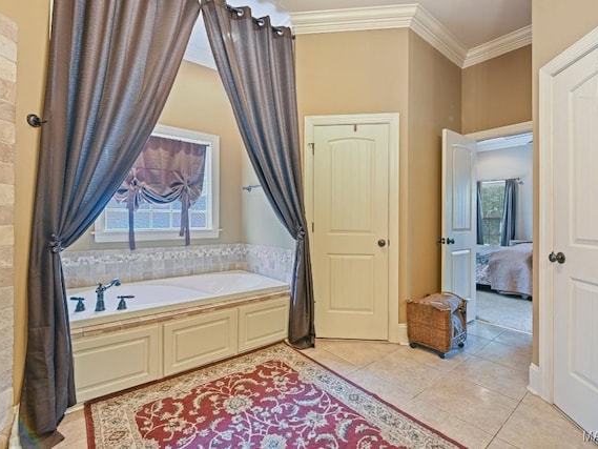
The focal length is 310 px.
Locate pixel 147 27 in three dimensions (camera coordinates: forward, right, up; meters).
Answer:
(2.05, -0.98, 1.28)

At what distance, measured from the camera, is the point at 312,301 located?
2759 mm

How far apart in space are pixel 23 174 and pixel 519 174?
26.0 feet

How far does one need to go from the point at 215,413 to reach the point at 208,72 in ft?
11.2

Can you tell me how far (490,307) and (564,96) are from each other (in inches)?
115

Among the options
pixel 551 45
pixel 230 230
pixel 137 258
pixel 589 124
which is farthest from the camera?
pixel 230 230

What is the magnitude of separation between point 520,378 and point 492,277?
2.60 m

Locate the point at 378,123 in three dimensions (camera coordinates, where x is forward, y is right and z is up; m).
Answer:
(2.76, 0.73, 0.92)

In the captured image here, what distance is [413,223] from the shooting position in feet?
9.29

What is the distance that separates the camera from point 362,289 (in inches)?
111

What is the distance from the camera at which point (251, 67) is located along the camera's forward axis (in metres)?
2.53

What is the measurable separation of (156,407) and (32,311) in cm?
86

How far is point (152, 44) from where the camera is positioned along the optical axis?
2.08 m

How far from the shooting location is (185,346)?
226 cm

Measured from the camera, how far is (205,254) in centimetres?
358

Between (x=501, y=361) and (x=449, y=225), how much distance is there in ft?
4.10

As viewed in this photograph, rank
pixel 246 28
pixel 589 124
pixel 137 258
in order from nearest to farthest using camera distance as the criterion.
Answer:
pixel 589 124, pixel 246 28, pixel 137 258

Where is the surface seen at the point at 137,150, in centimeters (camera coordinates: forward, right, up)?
(201, -102, 47)

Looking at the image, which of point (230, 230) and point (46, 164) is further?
point (230, 230)

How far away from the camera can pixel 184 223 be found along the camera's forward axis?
11.3ft

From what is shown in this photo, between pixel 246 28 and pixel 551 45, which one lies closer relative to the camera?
pixel 551 45

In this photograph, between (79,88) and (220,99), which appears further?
(220,99)

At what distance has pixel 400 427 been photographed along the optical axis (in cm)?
163
